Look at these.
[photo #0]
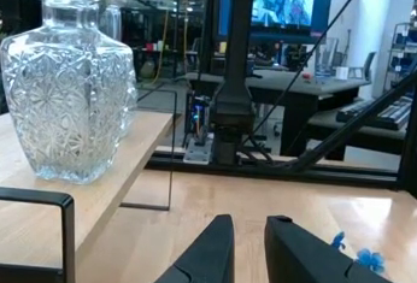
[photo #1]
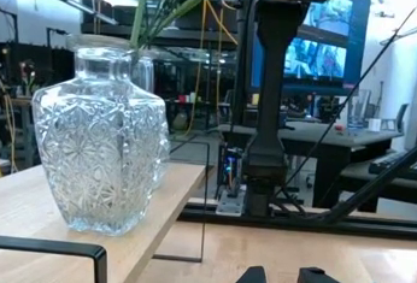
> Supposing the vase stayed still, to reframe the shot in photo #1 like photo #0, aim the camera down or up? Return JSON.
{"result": "down"}
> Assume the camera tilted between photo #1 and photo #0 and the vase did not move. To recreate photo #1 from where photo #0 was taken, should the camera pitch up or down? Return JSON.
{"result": "up"}
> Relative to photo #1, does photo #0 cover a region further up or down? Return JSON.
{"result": "down"}
